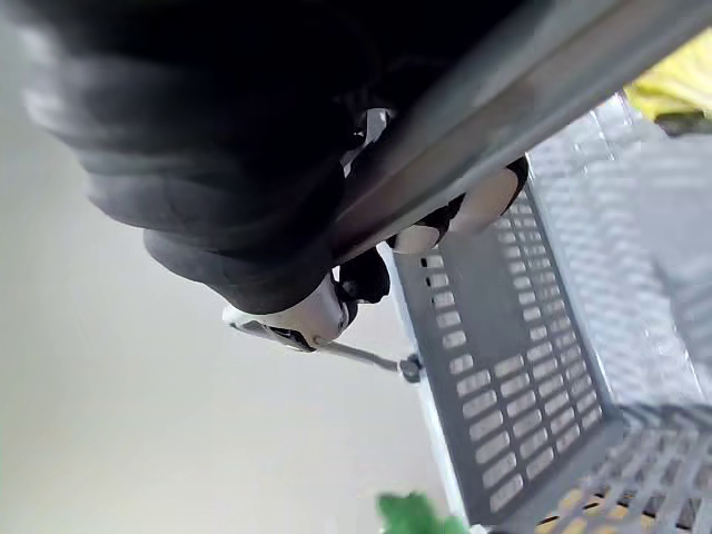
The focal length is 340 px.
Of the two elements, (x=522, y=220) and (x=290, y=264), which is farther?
(x=522, y=220)

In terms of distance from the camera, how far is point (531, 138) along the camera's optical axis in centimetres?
6.5

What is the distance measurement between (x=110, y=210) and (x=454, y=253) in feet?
0.78

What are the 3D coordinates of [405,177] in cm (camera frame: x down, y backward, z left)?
(-2.4, -7.9, -1.4)

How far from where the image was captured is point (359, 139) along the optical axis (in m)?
0.07

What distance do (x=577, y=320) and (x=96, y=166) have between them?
0.36m

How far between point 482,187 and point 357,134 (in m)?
0.05

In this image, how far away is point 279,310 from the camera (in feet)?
0.34

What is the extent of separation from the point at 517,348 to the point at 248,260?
259mm

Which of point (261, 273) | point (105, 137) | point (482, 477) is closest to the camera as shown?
point (105, 137)

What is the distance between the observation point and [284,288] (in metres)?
0.09

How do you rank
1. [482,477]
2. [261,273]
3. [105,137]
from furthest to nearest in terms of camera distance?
[482,477]
[261,273]
[105,137]

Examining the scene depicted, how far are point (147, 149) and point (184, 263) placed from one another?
0.121ft

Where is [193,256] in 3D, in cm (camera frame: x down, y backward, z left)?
(-0.5, -7.7, 3.5)

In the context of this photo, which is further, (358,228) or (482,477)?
(482,477)

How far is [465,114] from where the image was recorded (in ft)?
0.20

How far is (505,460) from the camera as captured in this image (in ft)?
0.78

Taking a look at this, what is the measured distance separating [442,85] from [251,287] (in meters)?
0.06

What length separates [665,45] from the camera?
44 mm

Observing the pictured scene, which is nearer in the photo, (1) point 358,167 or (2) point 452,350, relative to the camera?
(1) point 358,167

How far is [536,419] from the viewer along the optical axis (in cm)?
26.0

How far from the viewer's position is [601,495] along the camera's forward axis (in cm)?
21.9

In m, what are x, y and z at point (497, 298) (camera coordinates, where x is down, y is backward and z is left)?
(0.016, -0.271, -0.121)
